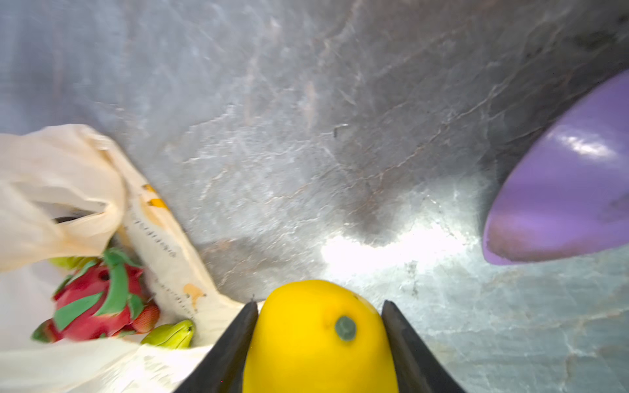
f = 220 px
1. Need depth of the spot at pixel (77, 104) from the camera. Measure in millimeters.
The camera is 252 mm from the spot at pixel (77, 104).
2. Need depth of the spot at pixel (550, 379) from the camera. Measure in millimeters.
The camera is 135 mm from the spot at pixel (550, 379).
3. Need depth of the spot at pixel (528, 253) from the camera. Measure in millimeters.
The camera is 109 mm from the spot at pixel (528, 253).
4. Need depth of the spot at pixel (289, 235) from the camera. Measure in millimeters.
The camera is 184 mm from the spot at pixel (289, 235).
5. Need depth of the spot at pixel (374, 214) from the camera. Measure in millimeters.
The camera is 145 mm from the spot at pixel (374, 214).
